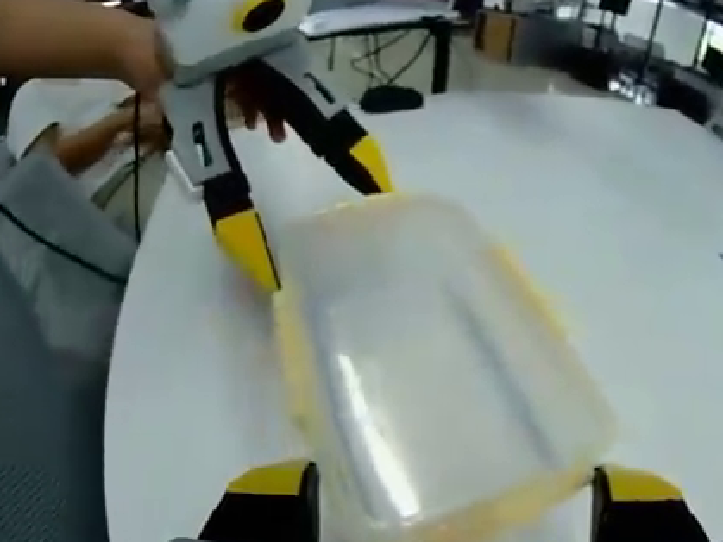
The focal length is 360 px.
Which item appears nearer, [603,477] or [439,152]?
[603,477]

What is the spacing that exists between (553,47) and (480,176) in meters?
4.85

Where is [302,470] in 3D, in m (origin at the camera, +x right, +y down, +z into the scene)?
(-0.021, 0.059, 0.098)

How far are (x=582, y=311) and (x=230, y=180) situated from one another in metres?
0.23

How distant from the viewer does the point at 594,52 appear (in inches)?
133.58

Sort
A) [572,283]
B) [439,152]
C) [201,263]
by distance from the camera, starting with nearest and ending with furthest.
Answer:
[572,283] → [201,263] → [439,152]

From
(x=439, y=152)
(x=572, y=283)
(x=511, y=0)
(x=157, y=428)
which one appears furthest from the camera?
(x=511, y=0)

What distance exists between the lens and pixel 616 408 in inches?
6.46

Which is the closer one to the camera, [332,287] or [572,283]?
[332,287]

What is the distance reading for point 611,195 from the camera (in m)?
0.32

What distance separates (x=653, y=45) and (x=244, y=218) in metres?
5.16

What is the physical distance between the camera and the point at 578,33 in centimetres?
338.2

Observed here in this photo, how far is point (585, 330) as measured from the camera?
0.683ft

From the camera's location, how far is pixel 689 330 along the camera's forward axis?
0.628 ft

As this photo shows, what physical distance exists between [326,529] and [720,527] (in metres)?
0.23

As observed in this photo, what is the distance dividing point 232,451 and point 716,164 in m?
0.82

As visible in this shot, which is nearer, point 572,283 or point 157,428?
point 157,428

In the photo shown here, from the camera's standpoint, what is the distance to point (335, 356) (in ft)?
0.62

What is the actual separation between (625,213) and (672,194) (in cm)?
12.6

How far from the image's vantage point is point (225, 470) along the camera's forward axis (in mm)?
173

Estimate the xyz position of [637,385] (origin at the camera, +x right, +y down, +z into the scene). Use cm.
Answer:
(16.9, 7.0, 17.1)

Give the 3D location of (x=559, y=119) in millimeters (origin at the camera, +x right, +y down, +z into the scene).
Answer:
(304, -256, 494)

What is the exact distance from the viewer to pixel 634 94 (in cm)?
304.9
